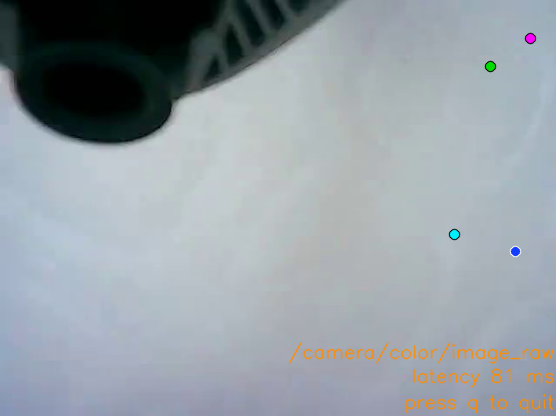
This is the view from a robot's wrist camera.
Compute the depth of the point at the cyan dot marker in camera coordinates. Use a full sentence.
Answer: The point at the cyan dot marker has a depth from the camera of 0.244 m.
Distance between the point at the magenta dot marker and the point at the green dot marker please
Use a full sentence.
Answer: The 3D distance between the point at the magenta dot marker and the point at the green dot marker comes to 0.027 m.
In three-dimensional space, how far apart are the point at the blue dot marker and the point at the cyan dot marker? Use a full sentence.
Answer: The point at the cyan dot marker lies at a distance from the point at the blue dot marker of about 0.041 m.
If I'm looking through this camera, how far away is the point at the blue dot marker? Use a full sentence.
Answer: The camera is separated from the point at the blue dot marker by 0.247 m.
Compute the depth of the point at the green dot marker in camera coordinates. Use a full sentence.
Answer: The point at the green dot marker appears at a camera distance of 0.223 m.
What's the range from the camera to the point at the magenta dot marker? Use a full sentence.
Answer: The camera's distance to the point at the magenta dot marker comes out to 0.219 m.
